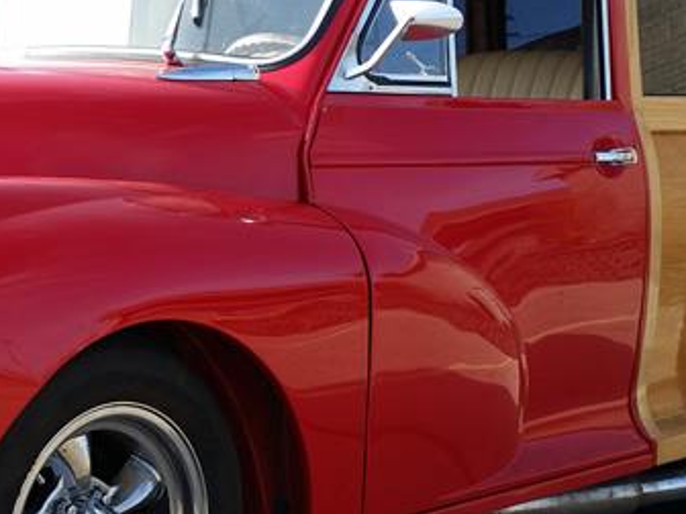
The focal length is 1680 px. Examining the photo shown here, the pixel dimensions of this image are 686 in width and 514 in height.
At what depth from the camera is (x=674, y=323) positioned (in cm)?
478

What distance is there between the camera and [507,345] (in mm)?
3984

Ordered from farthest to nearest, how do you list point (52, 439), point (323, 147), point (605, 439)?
point (605, 439)
point (323, 147)
point (52, 439)

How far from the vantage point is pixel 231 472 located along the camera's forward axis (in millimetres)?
3328

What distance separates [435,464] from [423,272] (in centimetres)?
43

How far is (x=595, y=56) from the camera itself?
4560 mm

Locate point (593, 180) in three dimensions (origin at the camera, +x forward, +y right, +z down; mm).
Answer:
(4393, 631, -192)

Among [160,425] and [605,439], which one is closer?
[160,425]

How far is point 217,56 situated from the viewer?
3867 millimetres

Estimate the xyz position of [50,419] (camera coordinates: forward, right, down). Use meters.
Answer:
(2.95, -0.52, 0.29)

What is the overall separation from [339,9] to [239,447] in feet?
3.48

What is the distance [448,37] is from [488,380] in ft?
2.70

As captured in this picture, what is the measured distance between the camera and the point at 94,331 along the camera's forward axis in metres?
2.97

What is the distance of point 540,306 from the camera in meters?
4.17

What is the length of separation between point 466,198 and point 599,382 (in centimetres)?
76

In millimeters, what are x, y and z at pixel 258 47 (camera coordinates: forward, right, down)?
(3867, -195, -476)

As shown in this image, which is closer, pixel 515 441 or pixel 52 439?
pixel 52 439

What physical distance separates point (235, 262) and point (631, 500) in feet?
5.85

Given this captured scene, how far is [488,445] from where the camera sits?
3.95 metres

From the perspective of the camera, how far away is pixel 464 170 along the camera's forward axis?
4009 millimetres

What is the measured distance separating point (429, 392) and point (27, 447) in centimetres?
110

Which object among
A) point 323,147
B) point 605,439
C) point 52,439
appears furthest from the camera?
point 605,439
